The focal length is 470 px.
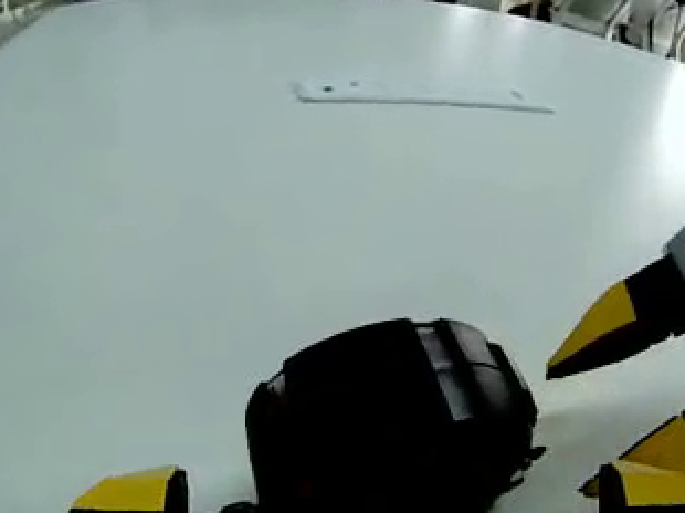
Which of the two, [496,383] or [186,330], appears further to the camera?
[186,330]

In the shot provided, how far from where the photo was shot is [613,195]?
1.136ft

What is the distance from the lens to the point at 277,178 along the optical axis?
0.309 m

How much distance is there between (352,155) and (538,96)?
0.303m

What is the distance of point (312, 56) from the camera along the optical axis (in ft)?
1.635

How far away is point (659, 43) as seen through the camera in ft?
8.655

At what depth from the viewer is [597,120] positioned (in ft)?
1.566

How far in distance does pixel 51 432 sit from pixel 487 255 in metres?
0.249

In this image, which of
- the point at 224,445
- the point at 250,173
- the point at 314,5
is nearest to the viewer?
the point at 224,445

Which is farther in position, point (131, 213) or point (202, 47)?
point (202, 47)

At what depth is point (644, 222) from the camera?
0.322 metres

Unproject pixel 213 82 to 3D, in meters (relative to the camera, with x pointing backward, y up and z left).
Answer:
(-0.422, 0.165, 0.129)

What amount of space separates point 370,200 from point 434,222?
44 millimetres

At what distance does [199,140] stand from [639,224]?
34.9cm

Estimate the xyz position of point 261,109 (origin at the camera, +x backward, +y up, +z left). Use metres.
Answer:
(-0.383, 0.123, 0.071)

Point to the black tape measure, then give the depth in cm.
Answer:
(387, 434), 10.5 cm

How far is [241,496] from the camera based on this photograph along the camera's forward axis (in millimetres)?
156

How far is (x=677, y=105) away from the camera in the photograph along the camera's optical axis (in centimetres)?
63.7
